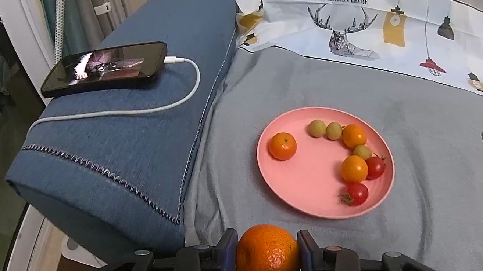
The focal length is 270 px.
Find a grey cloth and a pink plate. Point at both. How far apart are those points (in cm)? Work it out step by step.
Grey cloth: at (450, 178), depth ≈ 38.3 cm
Pink plate: at (307, 181), depth ≈ 37.7 cm
Gap across the image ≈ 24.8 cm
Depth gap = 38.3 − 37.7 = 0.6 cm
Distance = √(gap across the image² + depth gap²) = √(24.8² + 0.6²) = 24.8 cm
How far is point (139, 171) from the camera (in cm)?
24.0
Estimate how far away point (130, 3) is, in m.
0.820
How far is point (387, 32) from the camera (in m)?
0.620
